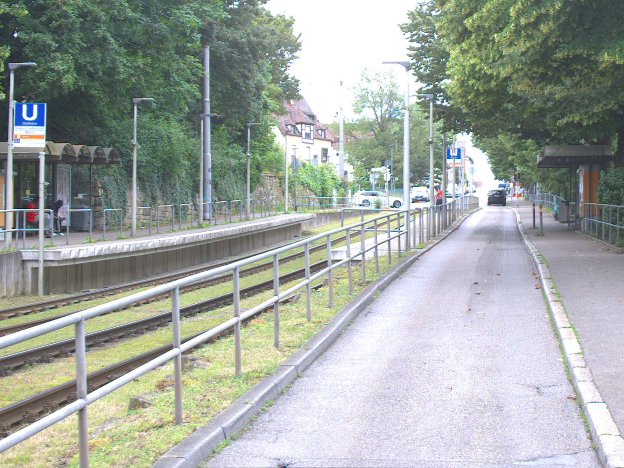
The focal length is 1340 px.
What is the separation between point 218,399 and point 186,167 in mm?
43326

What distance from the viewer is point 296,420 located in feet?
31.6

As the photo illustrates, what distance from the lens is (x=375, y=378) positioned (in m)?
11.4

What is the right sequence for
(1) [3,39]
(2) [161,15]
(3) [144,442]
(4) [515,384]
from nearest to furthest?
(3) [144,442], (4) [515,384], (1) [3,39], (2) [161,15]

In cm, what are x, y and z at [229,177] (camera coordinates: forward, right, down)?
(6057, -372, -255)

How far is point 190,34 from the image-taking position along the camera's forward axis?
4495 cm

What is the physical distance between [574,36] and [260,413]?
39.3ft

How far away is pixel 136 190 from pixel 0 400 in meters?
34.4

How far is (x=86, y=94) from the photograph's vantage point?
3923 centimetres

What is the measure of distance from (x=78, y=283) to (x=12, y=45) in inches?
457

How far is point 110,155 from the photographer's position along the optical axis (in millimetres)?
41741

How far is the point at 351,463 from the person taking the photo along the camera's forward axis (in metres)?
7.98

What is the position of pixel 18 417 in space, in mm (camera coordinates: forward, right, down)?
(11608, -2550, 1586)

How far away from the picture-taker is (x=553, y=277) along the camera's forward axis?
71.4ft

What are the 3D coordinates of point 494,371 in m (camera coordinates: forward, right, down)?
(11.90, 1.63, 1.21)

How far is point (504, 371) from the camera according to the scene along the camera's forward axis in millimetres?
11887

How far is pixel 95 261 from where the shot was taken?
3132 cm

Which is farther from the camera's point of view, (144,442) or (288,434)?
(288,434)

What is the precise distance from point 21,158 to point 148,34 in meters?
9.50

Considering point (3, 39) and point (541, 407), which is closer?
point (541, 407)

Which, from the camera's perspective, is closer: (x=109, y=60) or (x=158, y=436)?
(x=158, y=436)

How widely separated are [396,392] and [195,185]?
45.9 metres

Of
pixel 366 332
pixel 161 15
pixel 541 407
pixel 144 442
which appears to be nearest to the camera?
pixel 144 442
